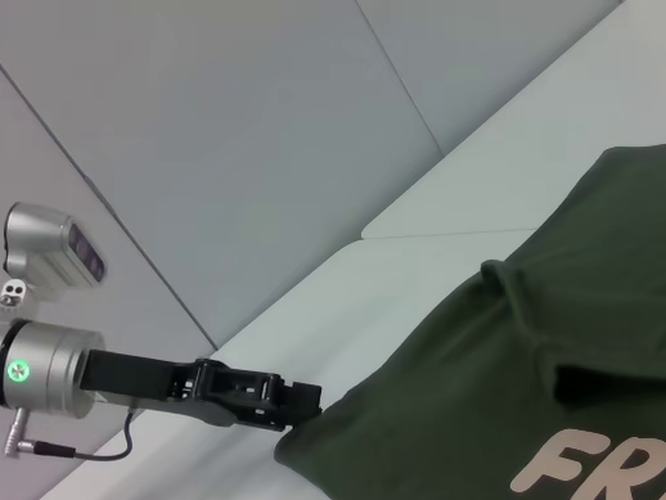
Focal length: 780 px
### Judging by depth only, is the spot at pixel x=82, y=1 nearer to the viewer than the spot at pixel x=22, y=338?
no

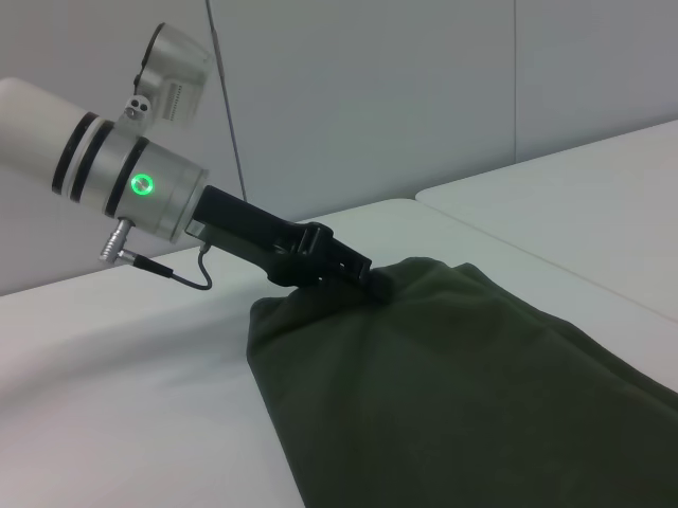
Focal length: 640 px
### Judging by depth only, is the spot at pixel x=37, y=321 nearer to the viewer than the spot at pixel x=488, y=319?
no

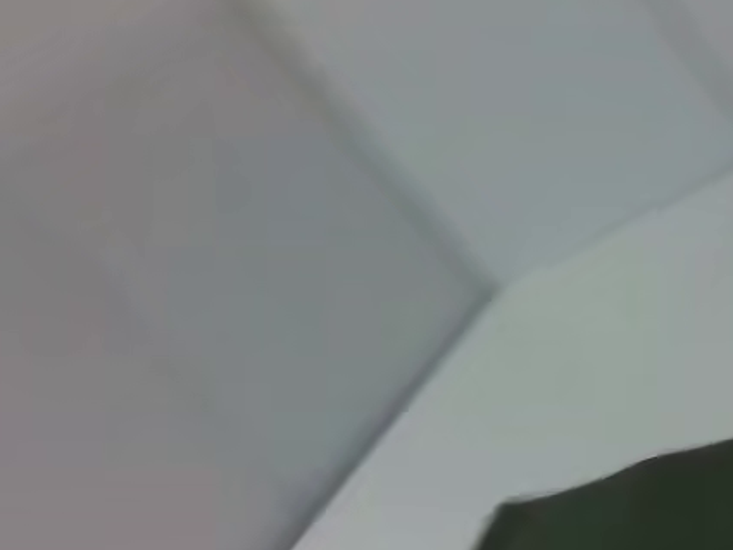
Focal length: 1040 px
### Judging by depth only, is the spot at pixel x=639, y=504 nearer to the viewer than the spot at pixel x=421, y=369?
yes

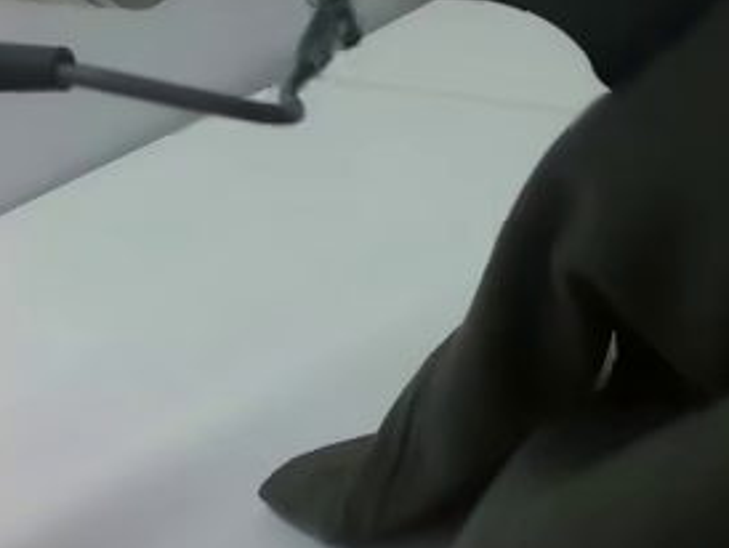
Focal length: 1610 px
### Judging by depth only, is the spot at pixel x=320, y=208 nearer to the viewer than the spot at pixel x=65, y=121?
yes

